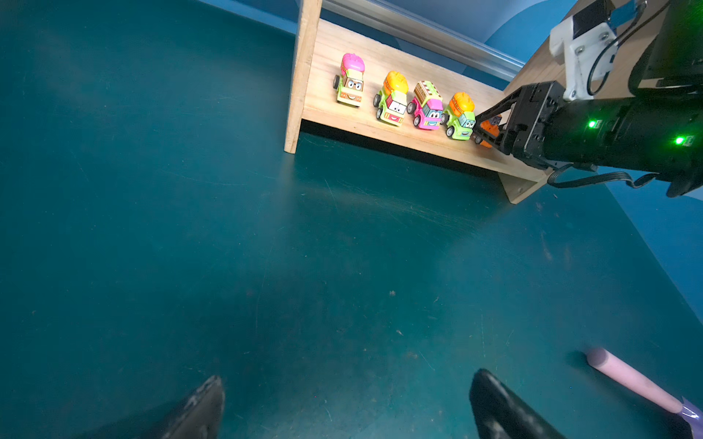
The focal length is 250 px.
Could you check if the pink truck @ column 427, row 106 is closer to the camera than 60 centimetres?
yes
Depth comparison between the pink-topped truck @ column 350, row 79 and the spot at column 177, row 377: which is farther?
the pink-topped truck @ column 350, row 79
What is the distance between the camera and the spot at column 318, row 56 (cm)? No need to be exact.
31 centimetres
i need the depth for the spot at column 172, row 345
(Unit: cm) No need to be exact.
19 centimetres
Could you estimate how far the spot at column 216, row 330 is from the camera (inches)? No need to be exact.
8 inches
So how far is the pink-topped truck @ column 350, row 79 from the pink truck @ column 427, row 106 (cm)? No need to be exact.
10 centimetres
